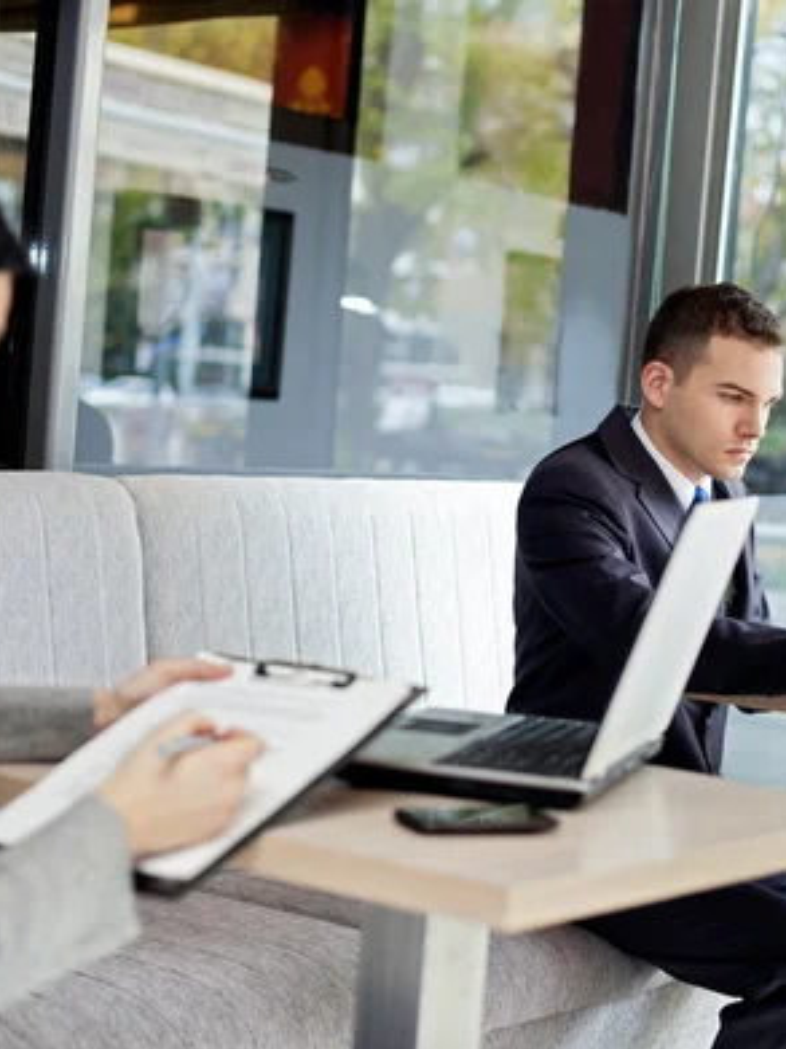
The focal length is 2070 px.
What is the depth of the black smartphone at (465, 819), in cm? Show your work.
Edge pixels: (395, 819), (556, 820)
Real span across the view ≈ 12.5 cm
Apparent span = √((556 − 395)² + (820 − 819)²) = 161 px
Depth = focal length × real span ÷ apparent span = 2070 × 12.5 ÷ 161 = 160.7 cm
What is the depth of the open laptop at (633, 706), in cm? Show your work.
Edge pixels: (355, 787), (758, 501)
Real span across the view ≈ 42.7 cm
Apparent span = √((758 − 355)² + (787 − 501)²) = 494 px
Depth = focal length × real span ÷ apparent span = 2070 × 42.7 ÷ 494 = 178.9 cm
